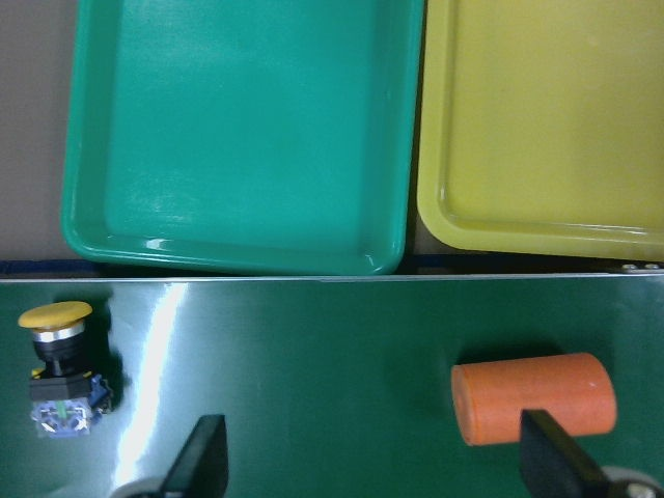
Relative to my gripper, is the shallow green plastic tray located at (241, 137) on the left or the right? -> Pretty sure it's left.
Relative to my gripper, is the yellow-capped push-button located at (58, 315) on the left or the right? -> Pretty sure it's left.
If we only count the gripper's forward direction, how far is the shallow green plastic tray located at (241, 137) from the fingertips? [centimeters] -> Around 22.5 centimeters forward.
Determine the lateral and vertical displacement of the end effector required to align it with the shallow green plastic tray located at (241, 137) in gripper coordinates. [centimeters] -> The gripper should go 8.4 centimeters left and 11.9 centimeters up.
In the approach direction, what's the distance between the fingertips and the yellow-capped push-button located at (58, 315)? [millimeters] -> I'd say 115 millimeters.
